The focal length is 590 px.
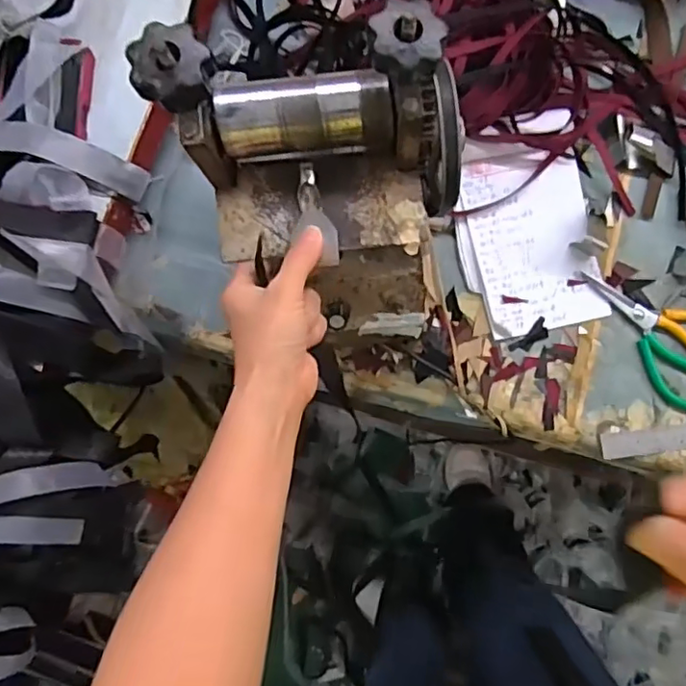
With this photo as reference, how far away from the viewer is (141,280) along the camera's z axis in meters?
0.647

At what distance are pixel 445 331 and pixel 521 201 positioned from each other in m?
0.167

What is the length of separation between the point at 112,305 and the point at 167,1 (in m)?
0.320

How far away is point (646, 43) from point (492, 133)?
9.84 inches

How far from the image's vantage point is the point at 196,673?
0.293m

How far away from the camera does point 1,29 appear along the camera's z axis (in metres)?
0.637

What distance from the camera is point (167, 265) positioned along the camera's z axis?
63.3cm

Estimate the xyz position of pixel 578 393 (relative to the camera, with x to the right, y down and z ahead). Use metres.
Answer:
(0.252, 0.054, 0.591)

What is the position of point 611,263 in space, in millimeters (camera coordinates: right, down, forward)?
(297, -87, 612)

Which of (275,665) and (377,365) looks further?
(275,665)

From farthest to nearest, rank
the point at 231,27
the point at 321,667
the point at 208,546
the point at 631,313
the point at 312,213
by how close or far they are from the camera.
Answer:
the point at 321,667 > the point at 231,27 > the point at 631,313 > the point at 312,213 > the point at 208,546

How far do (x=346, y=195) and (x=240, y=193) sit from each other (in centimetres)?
7.7

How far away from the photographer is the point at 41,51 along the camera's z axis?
0.602 m

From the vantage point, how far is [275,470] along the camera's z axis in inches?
14.56

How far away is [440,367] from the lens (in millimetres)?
603

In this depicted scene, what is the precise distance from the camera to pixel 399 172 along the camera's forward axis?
43.4cm

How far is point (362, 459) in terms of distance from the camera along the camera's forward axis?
4.302 ft

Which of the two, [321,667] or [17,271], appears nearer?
[17,271]

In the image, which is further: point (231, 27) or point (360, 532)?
point (360, 532)

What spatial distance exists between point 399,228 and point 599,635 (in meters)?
1.201

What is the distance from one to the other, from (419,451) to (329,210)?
937mm

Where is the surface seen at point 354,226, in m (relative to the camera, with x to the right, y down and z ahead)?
(0.012, -0.084, 0.433)

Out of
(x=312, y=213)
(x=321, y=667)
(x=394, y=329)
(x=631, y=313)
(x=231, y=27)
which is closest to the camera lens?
(x=312, y=213)
